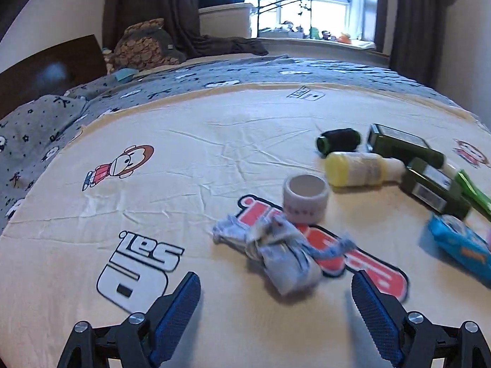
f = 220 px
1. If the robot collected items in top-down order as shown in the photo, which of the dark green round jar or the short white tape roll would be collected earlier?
the dark green round jar
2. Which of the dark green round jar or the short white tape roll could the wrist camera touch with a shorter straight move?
the short white tape roll
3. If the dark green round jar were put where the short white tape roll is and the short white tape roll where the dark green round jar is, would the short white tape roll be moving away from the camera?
yes
